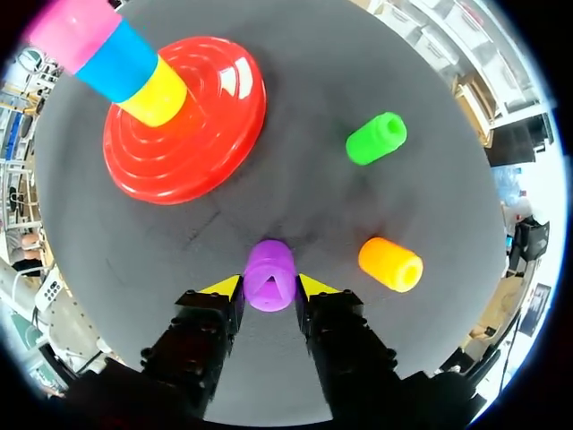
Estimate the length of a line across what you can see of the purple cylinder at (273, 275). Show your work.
Real span ~ 3.0 cm
Endpoints: (243, 275), (295, 275)
Span in the image = 295 - 243 = 52 px
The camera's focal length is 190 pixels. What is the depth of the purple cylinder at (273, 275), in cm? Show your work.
Depth = focal length * real span / span in the image = 190 * 3.0 / 52 = 11.0 cm
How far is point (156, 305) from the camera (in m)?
0.153
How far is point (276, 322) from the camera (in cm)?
15.5
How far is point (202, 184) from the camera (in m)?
0.131
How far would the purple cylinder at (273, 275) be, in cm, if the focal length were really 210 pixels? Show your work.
Depth = focal length * real span / span in the image = 210 * 3.0 / 52 = 12.1 cm
